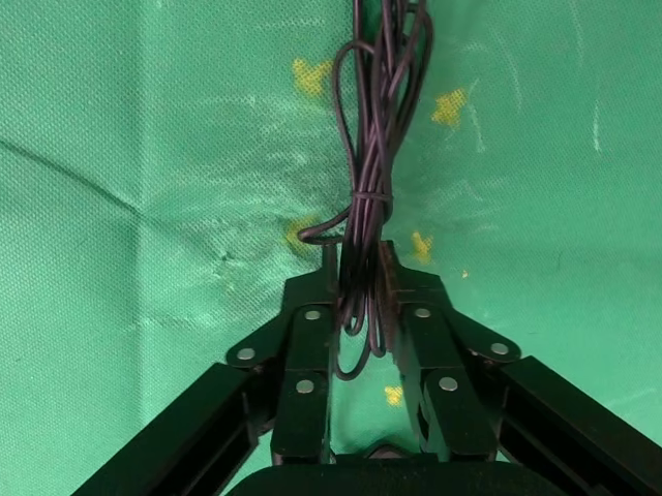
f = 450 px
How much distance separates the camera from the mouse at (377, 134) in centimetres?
14.4 cm
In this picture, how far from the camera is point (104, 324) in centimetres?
17.5 cm
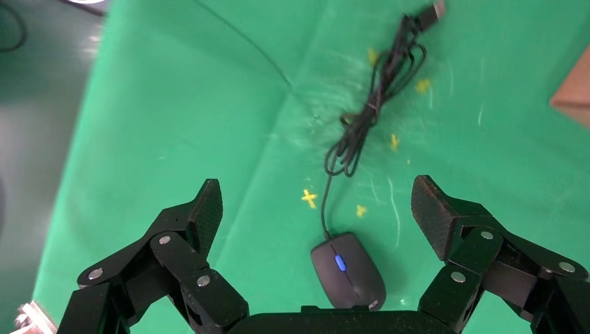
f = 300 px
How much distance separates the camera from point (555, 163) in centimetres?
32.6 cm
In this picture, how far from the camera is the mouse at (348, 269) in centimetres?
30.8 cm
